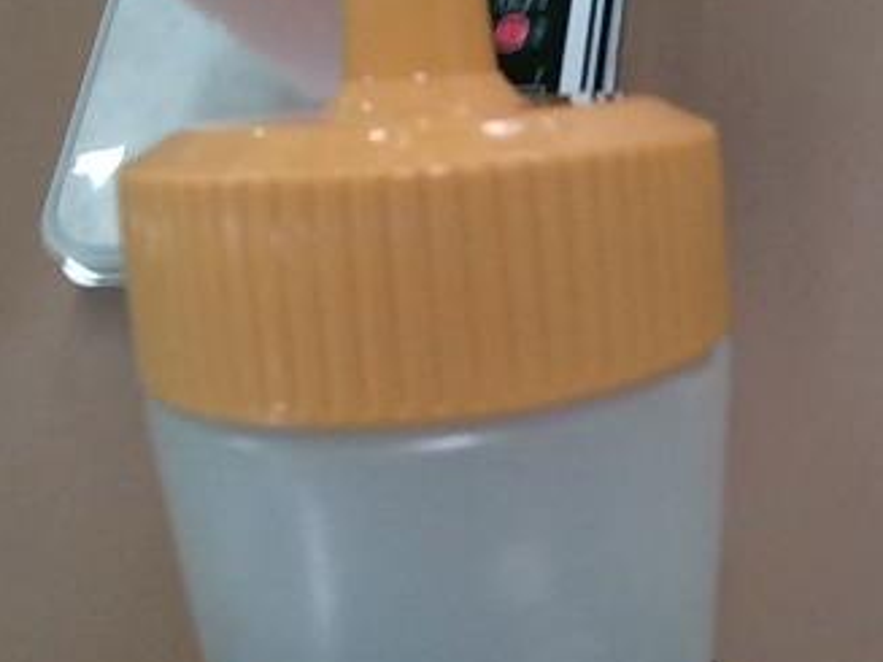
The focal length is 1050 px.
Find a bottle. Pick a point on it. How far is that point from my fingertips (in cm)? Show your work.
Where the fingertips would meet: pixel (531, 655), depth ≈ 16.4 cm
Bottle: pixel (427, 309), depth ≈ 8.3 cm
Forward = object depth − fingertip depth = 8.3 − 16.4 = -8.1 cm
Right of the fingertips ≈ -0.3 cm
Down from the fingertips ≈ -5.7 cm
Distance = √(forward² + right² + down²) = √((-8.1)² + (-0.3)² + (-5.7)²) = 9.9 cm
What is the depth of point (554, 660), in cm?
9.6
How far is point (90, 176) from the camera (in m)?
0.367
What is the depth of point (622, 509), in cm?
9.7
